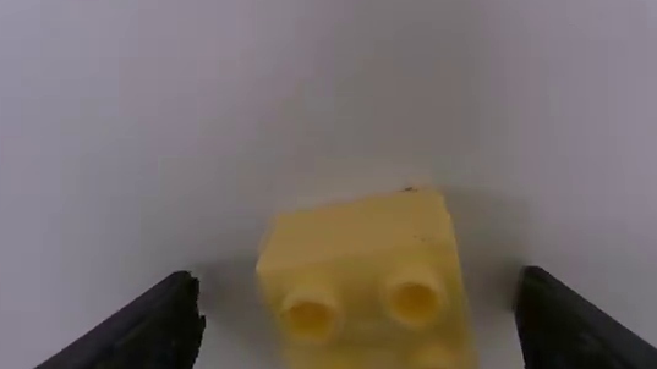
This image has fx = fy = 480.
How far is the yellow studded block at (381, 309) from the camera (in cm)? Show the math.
True span ≈ 3.0 cm
Edges: (280, 329), (465, 294)
Apparent span = √((465 - 280)² + (329 - 294)²) = 188 px
Distance from the camera = focal length × true span / apparent span = 480 × 3.0 / 188 = 7.7 cm
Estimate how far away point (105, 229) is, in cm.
9.5
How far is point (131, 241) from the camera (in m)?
0.096
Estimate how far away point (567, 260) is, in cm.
9.3
